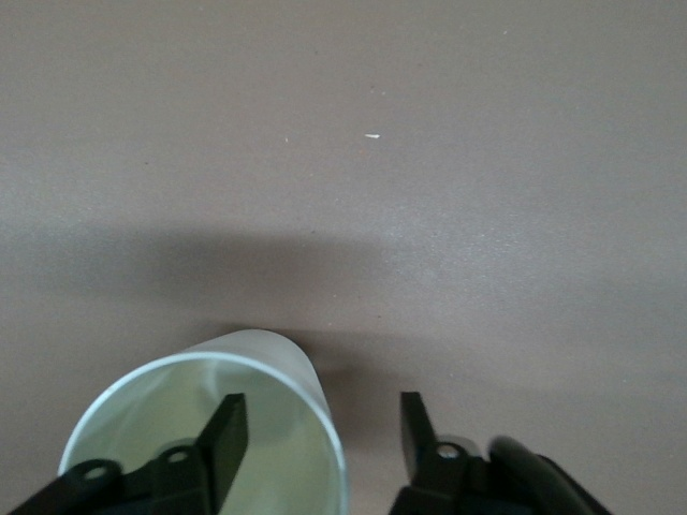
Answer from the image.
does the gripper need to shift right to line up with the white cup at (292,472) No
Along the gripper frame's vertical axis, how far is the white cup at (292,472) from where the gripper points (inches)? Count down as positive. +1.2
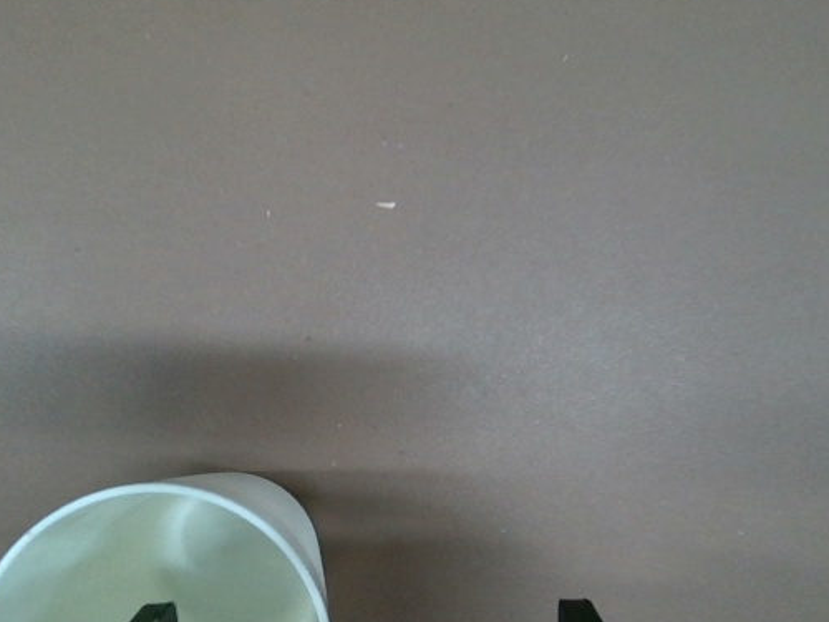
does the gripper need to shift right to line up with the white cup at (219,546) No
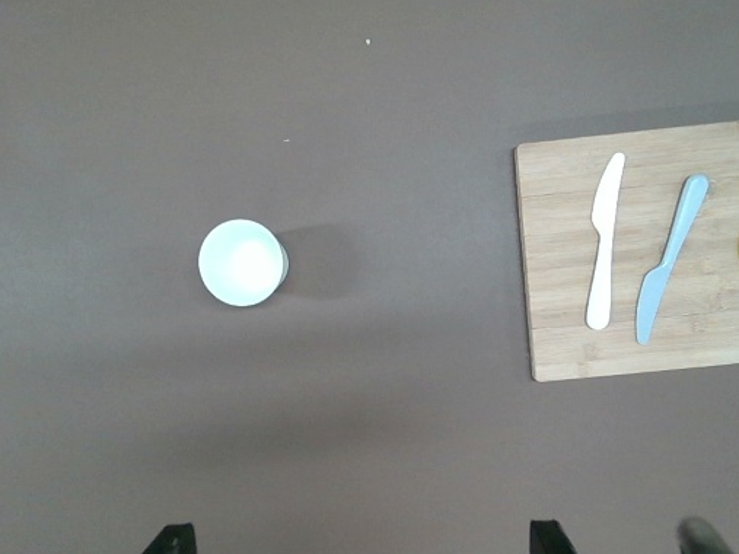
does the gripper need to shift right to line up with the white cup at (242,260) No
